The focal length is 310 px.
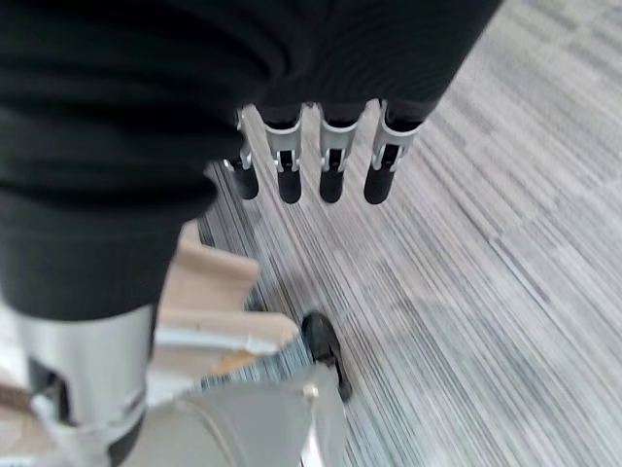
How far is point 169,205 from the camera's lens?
0.201ft

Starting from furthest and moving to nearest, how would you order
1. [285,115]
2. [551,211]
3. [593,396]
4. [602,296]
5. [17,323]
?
1. [551,211]
2. [602,296]
3. [593,396]
4. [285,115]
5. [17,323]

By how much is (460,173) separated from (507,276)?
0.232 meters

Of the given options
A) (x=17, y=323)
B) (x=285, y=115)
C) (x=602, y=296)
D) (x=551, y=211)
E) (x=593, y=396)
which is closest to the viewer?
(x=17, y=323)

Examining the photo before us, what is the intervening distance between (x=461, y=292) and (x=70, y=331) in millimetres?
614

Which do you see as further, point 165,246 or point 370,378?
point 370,378

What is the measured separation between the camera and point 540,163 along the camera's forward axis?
60.7 cm

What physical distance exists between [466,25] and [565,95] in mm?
831

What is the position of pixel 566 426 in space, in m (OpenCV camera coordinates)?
(0.405, 0.267, 0.457)

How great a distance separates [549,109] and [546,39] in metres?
0.211

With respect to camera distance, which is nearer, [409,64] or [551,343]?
[409,64]

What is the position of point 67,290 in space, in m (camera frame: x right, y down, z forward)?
(-0.045, 0.008, 0.061)

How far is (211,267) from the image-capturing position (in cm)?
44.3

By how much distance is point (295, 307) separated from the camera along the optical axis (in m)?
0.649

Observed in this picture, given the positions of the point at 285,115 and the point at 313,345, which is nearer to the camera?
the point at 285,115

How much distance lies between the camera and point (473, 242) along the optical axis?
1.936 ft

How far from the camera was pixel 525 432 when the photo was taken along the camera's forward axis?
1.540 feet

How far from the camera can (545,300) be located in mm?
522

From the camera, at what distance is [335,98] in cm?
8.5

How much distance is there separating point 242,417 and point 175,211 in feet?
0.599

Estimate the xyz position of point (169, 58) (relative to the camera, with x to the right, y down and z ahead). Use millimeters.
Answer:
(-20, -30, 49)

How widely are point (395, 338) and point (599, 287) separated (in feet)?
1.114

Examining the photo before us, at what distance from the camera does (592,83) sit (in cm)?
63.5
